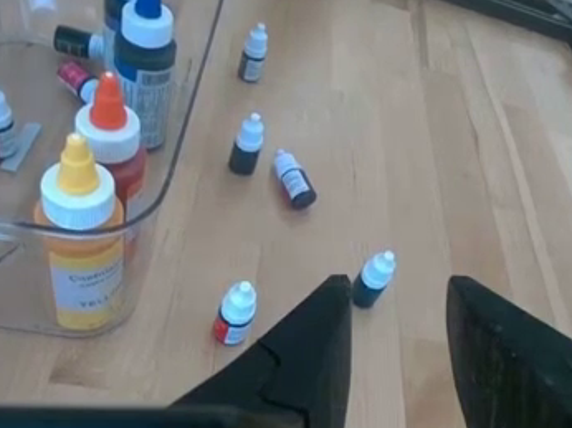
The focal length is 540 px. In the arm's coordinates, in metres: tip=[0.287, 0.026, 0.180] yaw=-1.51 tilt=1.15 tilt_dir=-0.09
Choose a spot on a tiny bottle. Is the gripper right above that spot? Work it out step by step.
Tiny bottle: pixel (250, 137)
Where the gripper would land: below the image
Offset right in the image ~ -0.032 m
Offset up in the image ~ 0.224 m
Image right, in the arm's axes = (cos(yaw), sin(yaw)) = (cos(-1.51), sin(-1.51)) = (0.061, -0.998)
Image up, in the arm's axes = (-sin(yaw), cos(yaw)) = (0.998, 0.061)
Move = offset right * image right + offset up * image up = -0.032 * (0.061, -0.998) + 0.224 * (0.998, 0.061) = (0.222, 0.046) m
New position = tip + move = (0.287, 0.026) + (0.222, 0.046) = (0.509, 0.072) m
Length of the move = sqrt(0.222**2 + 0.046**2) = 0.227 m
Lined up (within 0.02 m)? 0.227 >= 0.02, so no
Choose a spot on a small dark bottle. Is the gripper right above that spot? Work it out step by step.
Small dark bottle: pixel (301, 195)
Where the gripper would land: below the image
Offset right in the image ~ 0.009 m
Offset up in the image ~ 0.202 m
Image right, in the arm's axes = (cos(yaw), sin(yaw)) = (cos(-1.51), sin(-1.51)) = (0.061, -0.998)
Image up, in the arm's axes = (-sin(yaw), cos(yaw)) = (0.998, 0.061)
Move = offset right * image right + offset up * image up = 0.009 * (0.061, -0.998) + 0.202 * (0.998, 0.061) = (0.202, 0.003) m
New position = tip + move = (0.287, 0.026) + (0.202, 0.003) = (0.489, 0.029) m
Length of the move = sqrt(0.202**2 + 0.003**2) = 0.202 m
Lined up (within 0.02 m)? 0.202 >= 0.02, so no
